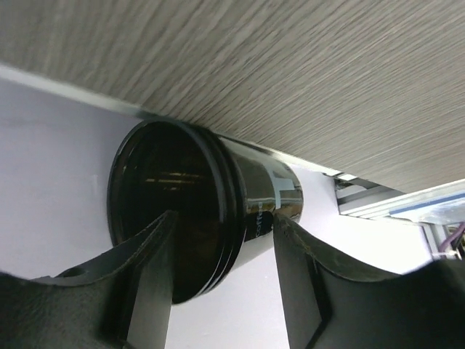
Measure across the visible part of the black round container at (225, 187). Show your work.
True size ≈ 9.0 cm
Edge pixels: (129, 134), (253, 256)
Size in the image = √((253 − 129)² + (256 − 134)²) = 174 px
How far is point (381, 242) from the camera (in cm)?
38.9
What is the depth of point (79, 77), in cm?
9.4
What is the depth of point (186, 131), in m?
0.128
